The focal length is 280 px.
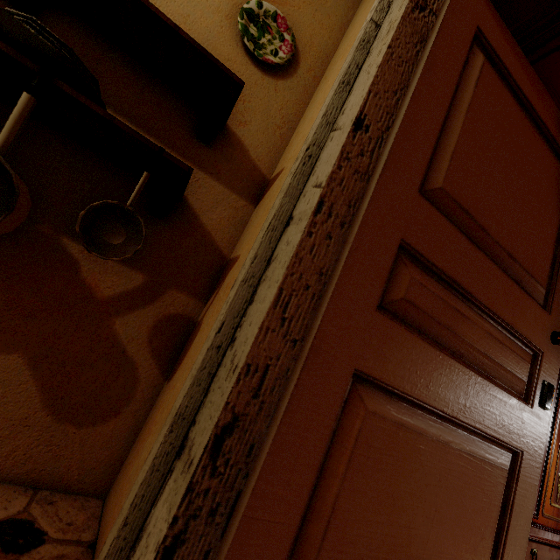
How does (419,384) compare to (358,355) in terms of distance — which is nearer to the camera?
(358,355)

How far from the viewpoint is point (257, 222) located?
1.12m

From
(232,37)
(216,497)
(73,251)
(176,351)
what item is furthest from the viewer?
(232,37)

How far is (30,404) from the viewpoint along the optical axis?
94 centimetres

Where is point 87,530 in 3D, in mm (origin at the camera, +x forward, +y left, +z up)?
(869, 596, -778)

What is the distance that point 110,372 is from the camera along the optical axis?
3.42 ft

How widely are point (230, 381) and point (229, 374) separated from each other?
0.02 meters

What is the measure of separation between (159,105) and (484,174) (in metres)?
1.25

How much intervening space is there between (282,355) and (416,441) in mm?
464

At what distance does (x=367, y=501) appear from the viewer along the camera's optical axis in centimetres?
67

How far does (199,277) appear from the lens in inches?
47.0

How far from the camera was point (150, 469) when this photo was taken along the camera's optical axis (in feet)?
2.08

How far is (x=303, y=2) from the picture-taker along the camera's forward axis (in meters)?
1.48

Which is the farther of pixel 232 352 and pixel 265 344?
pixel 232 352

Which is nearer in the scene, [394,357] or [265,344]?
[265,344]

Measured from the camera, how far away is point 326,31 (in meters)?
1.54

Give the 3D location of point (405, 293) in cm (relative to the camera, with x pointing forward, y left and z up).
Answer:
(75, -34, -4)

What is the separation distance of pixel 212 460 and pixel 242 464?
2.6 inches

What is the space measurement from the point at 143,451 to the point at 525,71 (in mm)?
1938

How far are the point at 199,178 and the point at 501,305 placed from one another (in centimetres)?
124

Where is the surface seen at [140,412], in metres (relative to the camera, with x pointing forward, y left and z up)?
(1.08, 0.54, -0.51)

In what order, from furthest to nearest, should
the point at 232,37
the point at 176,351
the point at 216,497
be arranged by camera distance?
the point at 232,37 > the point at 176,351 > the point at 216,497

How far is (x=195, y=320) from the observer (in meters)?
1.18
